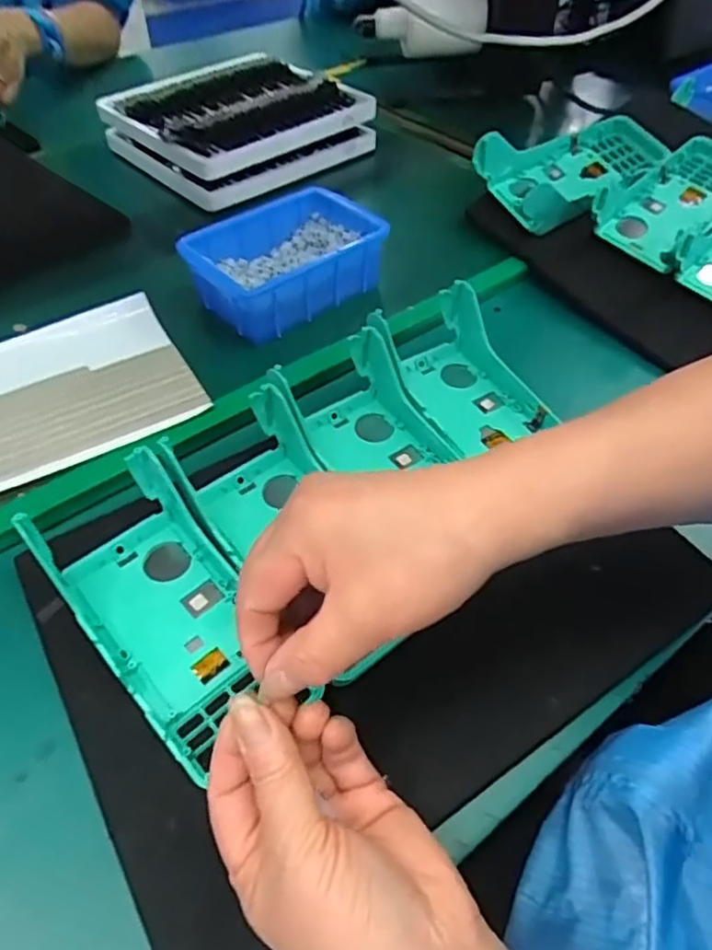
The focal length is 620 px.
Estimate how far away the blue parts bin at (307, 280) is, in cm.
50.9
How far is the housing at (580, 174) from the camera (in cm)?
56.3
